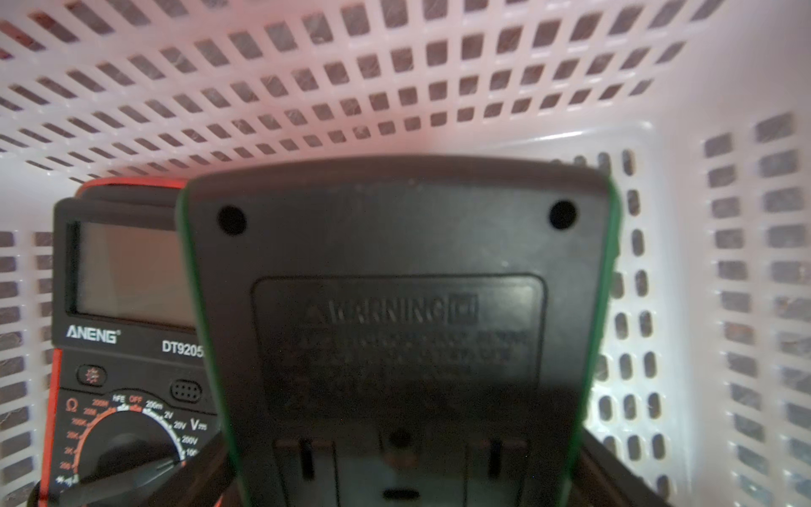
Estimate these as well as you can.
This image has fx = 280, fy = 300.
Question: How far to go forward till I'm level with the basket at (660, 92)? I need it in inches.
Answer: 2.0 in

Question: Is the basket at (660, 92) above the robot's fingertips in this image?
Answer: yes

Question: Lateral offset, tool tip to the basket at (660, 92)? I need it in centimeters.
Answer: right: 9.1 cm

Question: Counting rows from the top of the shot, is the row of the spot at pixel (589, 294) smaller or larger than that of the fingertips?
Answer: smaller

